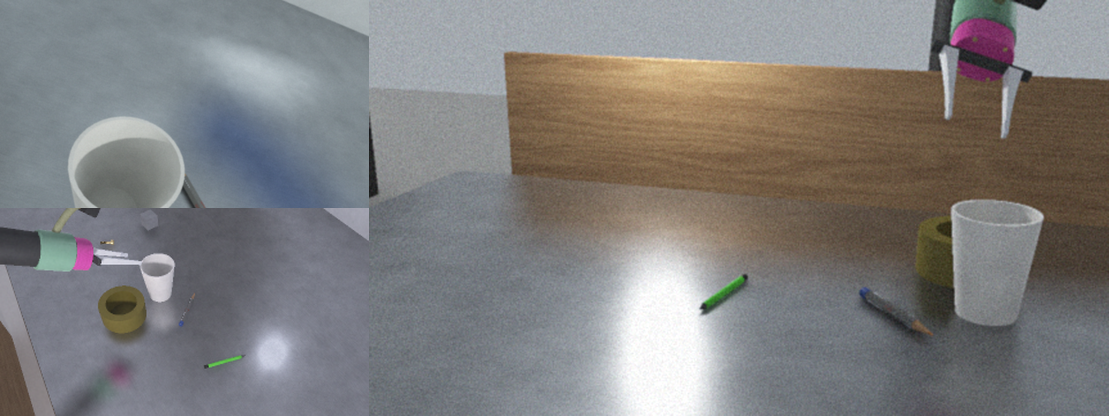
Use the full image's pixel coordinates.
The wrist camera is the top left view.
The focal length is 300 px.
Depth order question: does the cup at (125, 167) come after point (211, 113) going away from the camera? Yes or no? no
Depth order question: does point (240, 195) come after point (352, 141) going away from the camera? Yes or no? no
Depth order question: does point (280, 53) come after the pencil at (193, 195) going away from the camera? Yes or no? yes
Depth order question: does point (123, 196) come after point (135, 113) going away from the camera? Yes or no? no
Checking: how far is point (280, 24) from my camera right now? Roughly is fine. Point (280, 24) sits about 67 cm away.
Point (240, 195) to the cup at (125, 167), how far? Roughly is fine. About 15 cm, straight-line.
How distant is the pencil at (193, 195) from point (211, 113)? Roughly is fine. My estimate is 14 cm.
